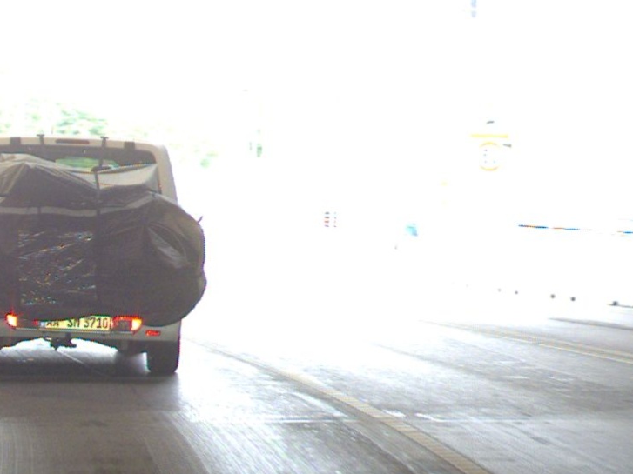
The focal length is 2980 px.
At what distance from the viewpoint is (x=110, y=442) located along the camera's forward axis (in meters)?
17.2

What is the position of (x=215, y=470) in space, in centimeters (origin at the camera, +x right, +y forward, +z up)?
(-53, 1555, -121)

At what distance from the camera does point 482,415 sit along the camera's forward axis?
19.3 meters

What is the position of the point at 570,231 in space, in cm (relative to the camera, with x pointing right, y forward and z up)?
(457, 5354, 10)

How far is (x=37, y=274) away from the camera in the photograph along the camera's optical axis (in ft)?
69.9

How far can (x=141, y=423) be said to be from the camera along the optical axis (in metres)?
18.6

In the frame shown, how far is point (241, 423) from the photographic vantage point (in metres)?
18.6

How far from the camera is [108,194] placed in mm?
21314

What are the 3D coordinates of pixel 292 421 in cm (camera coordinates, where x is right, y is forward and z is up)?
(-15, 1867, -114)

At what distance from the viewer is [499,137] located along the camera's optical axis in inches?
2163

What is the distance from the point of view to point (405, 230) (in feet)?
203

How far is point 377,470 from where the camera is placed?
15.7 m
